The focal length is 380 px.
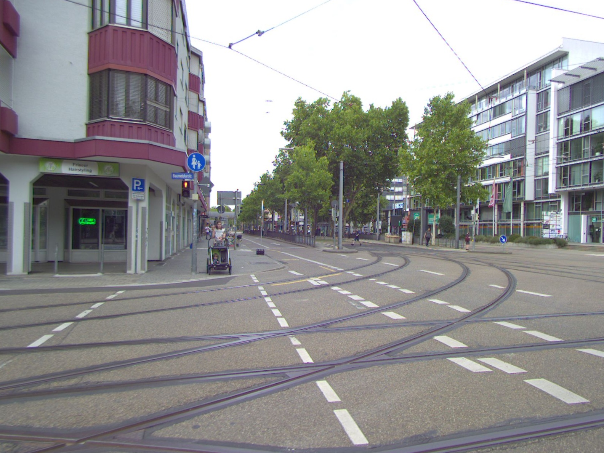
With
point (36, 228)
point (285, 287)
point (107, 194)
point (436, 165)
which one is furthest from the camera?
point (436, 165)

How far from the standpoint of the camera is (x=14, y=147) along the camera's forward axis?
1049 centimetres

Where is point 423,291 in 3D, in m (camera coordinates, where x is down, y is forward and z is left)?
(1.56, 9.39, -3.01)

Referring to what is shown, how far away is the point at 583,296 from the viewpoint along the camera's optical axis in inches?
350

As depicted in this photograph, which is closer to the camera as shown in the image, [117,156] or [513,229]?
[117,156]

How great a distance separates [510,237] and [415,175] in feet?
66.8

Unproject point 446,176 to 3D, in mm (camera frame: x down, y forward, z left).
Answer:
(-4925, 39245, -14988)

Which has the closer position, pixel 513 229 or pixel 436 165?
pixel 436 165

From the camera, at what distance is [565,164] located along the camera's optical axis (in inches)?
2056

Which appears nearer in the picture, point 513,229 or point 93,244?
point 93,244

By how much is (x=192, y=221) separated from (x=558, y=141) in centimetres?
4931

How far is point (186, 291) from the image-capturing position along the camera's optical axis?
8528 mm

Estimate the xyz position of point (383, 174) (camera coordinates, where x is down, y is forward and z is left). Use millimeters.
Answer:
(-7775, 58690, -12597)

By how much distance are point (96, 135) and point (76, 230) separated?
243 inches

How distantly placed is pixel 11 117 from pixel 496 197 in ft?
216

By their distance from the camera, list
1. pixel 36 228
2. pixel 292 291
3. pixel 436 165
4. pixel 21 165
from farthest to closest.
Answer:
pixel 436 165
pixel 36 228
pixel 21 165
pixel 292 291

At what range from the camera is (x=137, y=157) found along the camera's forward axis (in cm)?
1139

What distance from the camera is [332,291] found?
891cm

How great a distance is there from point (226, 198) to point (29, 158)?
56.1ft

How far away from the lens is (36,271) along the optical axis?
11085mm

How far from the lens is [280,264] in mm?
14901

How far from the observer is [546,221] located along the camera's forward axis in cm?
4476

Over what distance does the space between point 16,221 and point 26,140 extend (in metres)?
2.33
